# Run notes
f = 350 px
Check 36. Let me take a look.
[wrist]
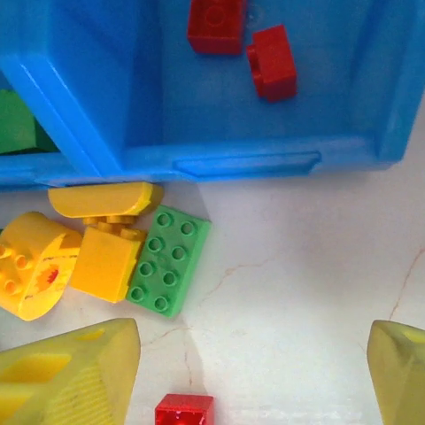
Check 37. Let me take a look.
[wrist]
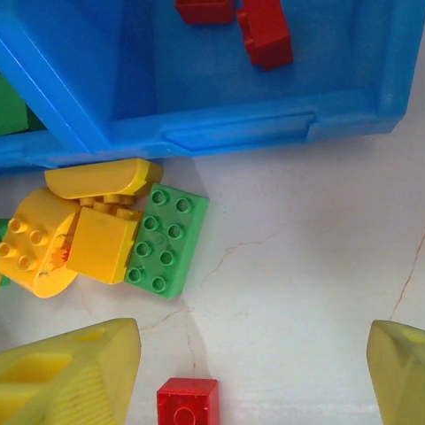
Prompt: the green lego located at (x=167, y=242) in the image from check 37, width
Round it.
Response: About 4 centimeters

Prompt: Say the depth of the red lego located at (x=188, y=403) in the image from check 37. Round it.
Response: About 20 centimeters

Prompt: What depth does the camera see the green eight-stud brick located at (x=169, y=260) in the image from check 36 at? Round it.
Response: About 21 centimeters

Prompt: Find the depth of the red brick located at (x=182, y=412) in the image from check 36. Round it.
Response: About 20 centimeters

